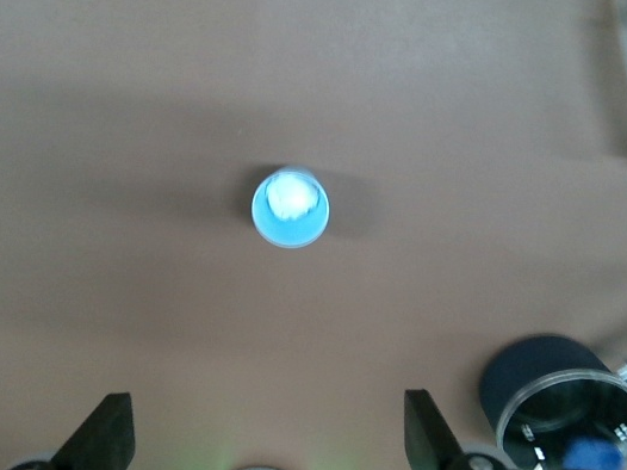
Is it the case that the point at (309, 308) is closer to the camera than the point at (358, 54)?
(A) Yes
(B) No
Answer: (B)
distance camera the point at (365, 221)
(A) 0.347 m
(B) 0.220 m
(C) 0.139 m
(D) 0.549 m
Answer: (D)
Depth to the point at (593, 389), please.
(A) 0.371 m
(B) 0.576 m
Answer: (B)
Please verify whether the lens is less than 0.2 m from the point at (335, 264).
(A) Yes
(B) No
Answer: (B)
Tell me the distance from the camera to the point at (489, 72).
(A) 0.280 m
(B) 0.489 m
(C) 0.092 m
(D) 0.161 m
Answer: (B)
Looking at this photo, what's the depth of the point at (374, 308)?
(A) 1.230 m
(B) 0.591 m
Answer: (B)
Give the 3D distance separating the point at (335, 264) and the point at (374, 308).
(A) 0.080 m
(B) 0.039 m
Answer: (A)
